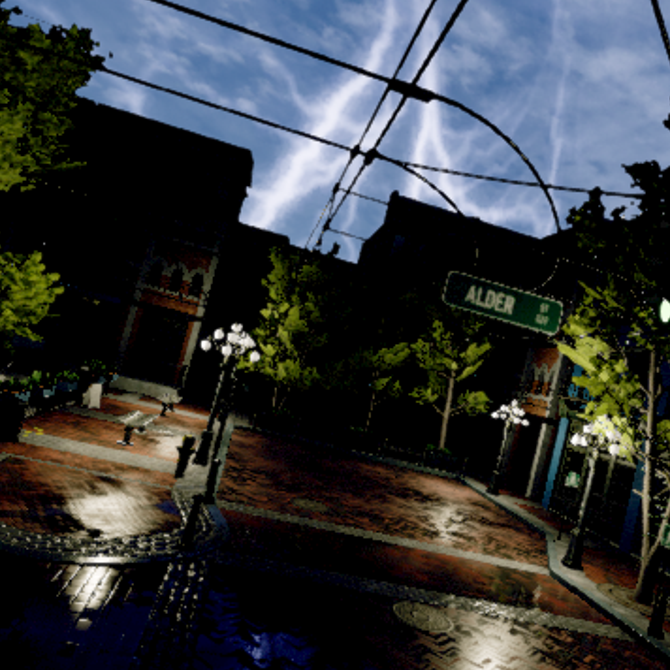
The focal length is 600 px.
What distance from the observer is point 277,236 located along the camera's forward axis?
37641mm

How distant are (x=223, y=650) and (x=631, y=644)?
7395 mm

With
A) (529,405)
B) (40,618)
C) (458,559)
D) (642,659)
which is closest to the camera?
(40,618)

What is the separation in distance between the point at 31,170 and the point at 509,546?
13.4 meters

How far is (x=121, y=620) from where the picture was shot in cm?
695

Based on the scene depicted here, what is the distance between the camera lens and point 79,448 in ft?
46.1

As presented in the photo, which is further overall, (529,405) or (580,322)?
(529,405)

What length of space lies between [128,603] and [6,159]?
6486 mm

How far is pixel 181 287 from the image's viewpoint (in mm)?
28335

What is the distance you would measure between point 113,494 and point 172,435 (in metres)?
7.52

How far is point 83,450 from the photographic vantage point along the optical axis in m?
14.0

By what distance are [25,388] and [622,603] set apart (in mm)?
13742

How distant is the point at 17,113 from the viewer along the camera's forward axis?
858cm

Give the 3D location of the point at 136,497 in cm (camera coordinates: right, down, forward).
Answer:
(-364, 304, 1140)

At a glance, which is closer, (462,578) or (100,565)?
(100,565)

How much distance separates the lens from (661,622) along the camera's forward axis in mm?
10323

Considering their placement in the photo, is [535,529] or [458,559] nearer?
[458,559]

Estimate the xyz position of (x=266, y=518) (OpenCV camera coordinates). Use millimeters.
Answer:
(-1370, 3790, 12478)

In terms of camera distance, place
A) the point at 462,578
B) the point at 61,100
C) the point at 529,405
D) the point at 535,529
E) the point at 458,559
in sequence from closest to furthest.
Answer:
the point at 61,100
the point at 462,578
the point at 458,559
the point at 535,529
the point at 529,405

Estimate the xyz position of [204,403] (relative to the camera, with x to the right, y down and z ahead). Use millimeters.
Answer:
(-6144, 3317, 29184)

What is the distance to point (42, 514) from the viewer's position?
9.54 meters

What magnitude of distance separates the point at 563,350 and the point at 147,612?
459 inches

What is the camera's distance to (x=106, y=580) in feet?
25.8
